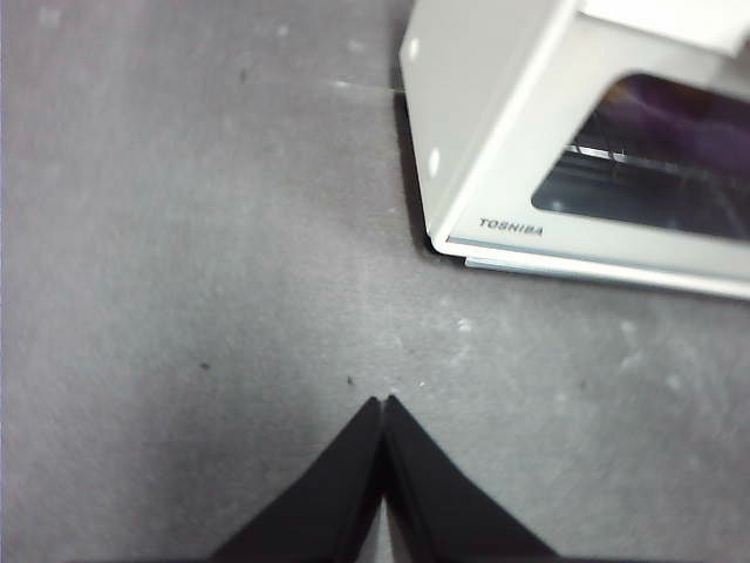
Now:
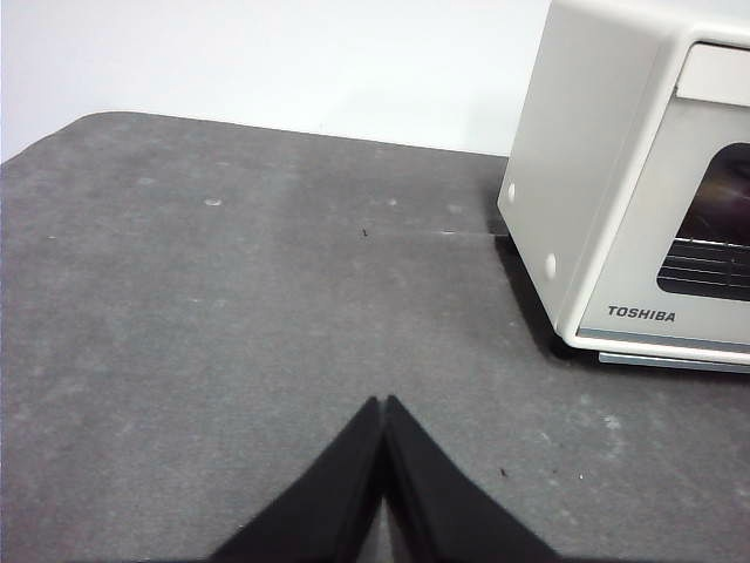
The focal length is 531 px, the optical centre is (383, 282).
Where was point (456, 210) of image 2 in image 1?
[357, 49]
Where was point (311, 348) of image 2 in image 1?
[163, 236]
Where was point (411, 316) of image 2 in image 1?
[285, 196]
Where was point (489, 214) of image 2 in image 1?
[393, 59]
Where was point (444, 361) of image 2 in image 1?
[312, 256]
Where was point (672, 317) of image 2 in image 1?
[539, 231]
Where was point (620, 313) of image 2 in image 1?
[491, 225]
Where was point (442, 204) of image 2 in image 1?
[342, 40]
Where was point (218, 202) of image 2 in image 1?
[56, 14]
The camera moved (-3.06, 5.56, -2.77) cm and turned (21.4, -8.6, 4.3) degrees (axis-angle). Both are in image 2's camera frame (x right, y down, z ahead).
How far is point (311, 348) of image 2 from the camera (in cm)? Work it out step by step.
In image 1: (163, 236)
Lens distortion: small
Without the rotation = (163, 236) rotated by (-21.4, 8.6, -4.3) degrees = (250, 450)
Disparity in y = 450 - 348 = 102 px
Pixels from centre = 450 - 282 = 168 px
Depth = (focal length * move down - pixels from centre * move ahead) / disparity = (531 * 5.56 - 168 * (-2.77)) / 102 = (2952.36 - (-465.36)) / 102 = 3417.72 / 102 = 33.5 cm
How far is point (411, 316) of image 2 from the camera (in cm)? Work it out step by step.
In image 1: (285, 196)
Lens distortion: small
Without the rotation = (285, 196) rotated by (-21.4, 8.6, -4.3) degrees = (367, 401)
Disparity in y = 401 - 316 = 85 px
Pixels from centre = 401 - 282 = 119 px
Depth = (focal length * move down - pixels from centre * move ahead) / disparity = (531 * 5.56 - 119 * (-2.77)) / 85 = (2952.36 - (-329.63)) / 85 = 3281.99 / 85 = 38.6 cm
